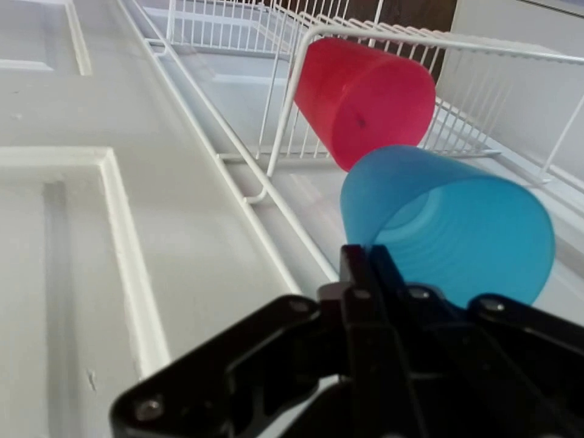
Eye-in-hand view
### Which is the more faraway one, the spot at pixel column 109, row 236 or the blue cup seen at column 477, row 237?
The spot at pixel column 109, row 236 is the more distant one.

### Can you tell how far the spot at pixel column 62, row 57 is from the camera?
Approximately 50.9 centimeters.

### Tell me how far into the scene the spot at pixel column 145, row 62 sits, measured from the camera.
Around 53.4 centimeters.

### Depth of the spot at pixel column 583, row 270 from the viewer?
Around 33.4 centimeters.

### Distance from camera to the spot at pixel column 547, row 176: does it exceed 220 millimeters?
Yes

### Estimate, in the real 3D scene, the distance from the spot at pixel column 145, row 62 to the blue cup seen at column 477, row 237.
roughly 46.6 centimeters

